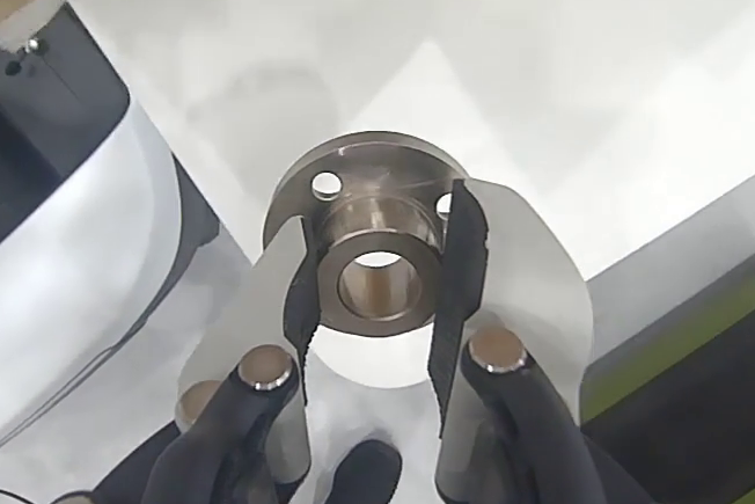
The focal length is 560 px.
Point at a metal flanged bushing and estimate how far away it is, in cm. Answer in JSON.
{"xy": [368, 194], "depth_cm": 12.4}
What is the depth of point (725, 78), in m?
0.290
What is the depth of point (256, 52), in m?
0.285
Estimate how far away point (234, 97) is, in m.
0.288
